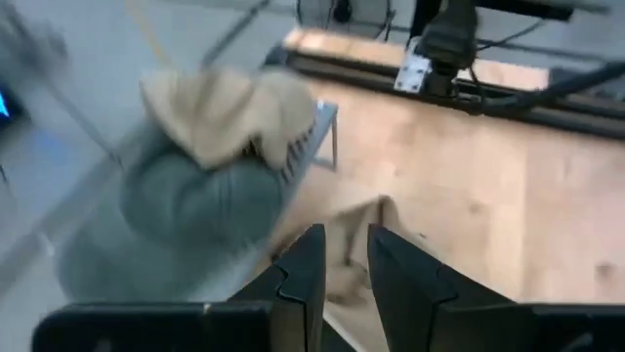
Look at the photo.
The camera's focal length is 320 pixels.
Seen from the camera, the point at (46, 96) lies at a depth of 2.02 m.
Seen from the camera, the point at (224, 148) lies at a depth of 0.31 m.
From where the picture was taken, the point at (320, 283) is about 0.08 m away.
Seen from the camera, the point at (6, 146) lies at a depth of 1.79 m.
